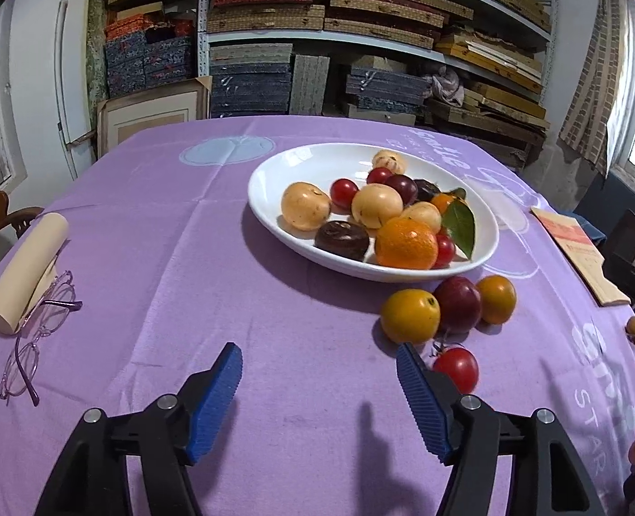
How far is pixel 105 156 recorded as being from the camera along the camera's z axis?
1.476 ft

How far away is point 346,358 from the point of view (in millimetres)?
166

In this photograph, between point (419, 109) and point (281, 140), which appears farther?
point (419, 109)

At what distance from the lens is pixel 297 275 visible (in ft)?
0.71

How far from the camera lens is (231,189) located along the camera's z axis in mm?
320

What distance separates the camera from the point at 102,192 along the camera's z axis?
32.0 centimetres

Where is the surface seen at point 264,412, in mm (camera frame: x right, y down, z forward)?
(-29, 85, 135)

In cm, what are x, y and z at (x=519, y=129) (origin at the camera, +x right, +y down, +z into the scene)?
(111.6, -74.2, 113.1)

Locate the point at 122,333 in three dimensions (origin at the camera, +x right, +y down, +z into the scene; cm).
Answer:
(-14.2, 5.2, 16.0)

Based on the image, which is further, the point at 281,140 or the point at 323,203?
the point at 281,140

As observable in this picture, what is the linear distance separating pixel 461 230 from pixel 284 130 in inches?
17.12

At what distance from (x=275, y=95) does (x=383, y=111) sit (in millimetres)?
531

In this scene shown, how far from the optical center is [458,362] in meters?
0.14

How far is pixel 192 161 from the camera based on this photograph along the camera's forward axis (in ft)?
1.27

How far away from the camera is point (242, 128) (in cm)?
53.8

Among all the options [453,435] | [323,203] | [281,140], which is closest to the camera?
[453,435]

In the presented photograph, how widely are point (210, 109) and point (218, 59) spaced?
0.27 meters

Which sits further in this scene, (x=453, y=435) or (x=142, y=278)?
(x=142, y=278)

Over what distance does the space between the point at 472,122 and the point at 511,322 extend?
134.9cm

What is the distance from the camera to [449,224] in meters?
0.22

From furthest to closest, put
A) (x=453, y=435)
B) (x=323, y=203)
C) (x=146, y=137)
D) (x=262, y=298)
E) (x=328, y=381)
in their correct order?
1. (x=146, y=137)
2. (x=323, y=203)
3. (x=262, y=298)
4. (x=328, y=381)
5. (x=453, y=435)

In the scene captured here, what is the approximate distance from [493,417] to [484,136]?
63.08 inches

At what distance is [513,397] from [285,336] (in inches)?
6.66
